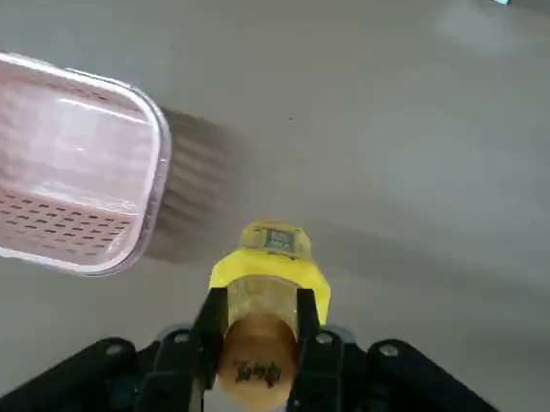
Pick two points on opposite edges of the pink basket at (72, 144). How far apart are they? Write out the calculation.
True size ≈ 19.6 cm
Edges: (37, 262), (77, 72)
Size in pixels = sqrt((77 - 37)^2 + (262 - 72)^2) = 194 px
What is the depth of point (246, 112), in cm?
54.8
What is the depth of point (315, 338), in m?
0.11
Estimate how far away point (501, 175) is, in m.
0.60
